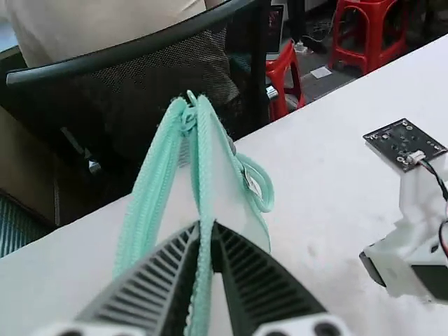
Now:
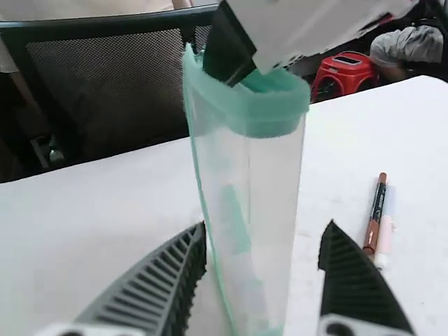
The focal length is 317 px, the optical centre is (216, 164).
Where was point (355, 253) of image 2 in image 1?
on the gripper
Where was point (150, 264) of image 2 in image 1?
on the gripper
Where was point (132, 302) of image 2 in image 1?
on the gripper
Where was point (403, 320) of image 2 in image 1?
on the gripper
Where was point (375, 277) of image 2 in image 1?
on the gripper
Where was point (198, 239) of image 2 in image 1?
on the gripper
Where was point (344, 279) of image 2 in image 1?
on the gripper
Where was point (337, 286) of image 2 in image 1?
on the gripper
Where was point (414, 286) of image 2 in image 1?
out of view
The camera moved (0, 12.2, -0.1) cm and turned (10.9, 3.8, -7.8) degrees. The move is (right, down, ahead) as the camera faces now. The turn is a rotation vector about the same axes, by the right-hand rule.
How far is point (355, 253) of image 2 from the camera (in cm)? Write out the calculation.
Same point in image 1: it moves with the camera, so can't triangulate
Depth by eye ≈ 10.3 cm
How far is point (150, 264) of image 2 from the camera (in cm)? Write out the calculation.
Same point in image 1: it moves with the camera, so can't triangulate
Depth by eye ≈ 9.9 cm
